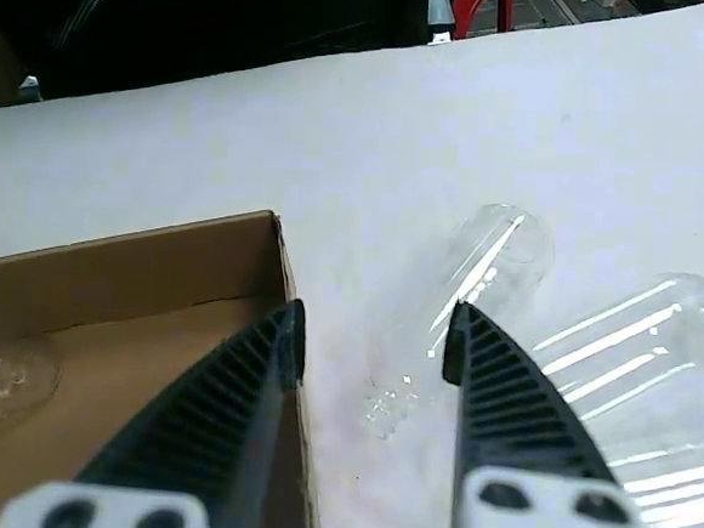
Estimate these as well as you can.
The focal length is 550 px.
In this image, the depth of the spot at (351, 74) is roughly 16.9 in.
Of the spot at (395, 145) and the spot at (35, 117), the more remote from the camera is the spot at (35, 117).
In camera coordinates, the spot at (518, 104) has a depth of 15.0 in.
Measured from the camera, the spot at (475, 203) is 12.6 in away.
The image puts the spot at (83, 125) at a depth of 16.5 in.
